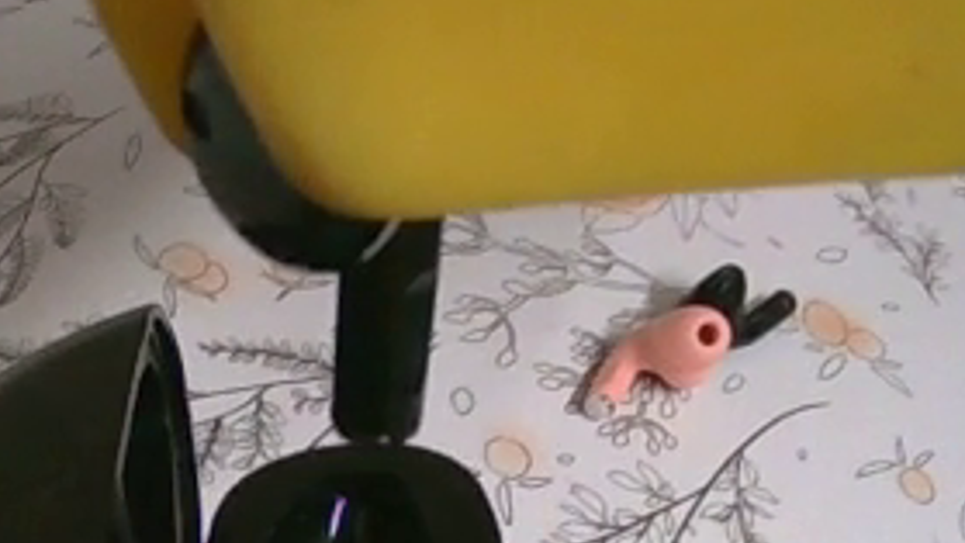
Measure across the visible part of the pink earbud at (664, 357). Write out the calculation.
True size ≈ 2.9 cm
Endpoints: (592, 393), (731, 324)
Size in pixels = √((731 - 592)² + (393 - 324)²) = 155 px
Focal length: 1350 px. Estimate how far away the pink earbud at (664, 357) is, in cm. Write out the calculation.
Depth = focal length · true size / size in pixels = 1350 · 2.9 / 155 = 25.3 cm
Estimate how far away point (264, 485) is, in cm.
9.6
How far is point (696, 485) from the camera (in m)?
0.254
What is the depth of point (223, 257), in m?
0.255
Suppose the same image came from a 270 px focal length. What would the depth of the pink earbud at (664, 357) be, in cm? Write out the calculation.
Depth = focal length · true size / size in pixels = 270 · 2.9 / 155 = 5.1 cm
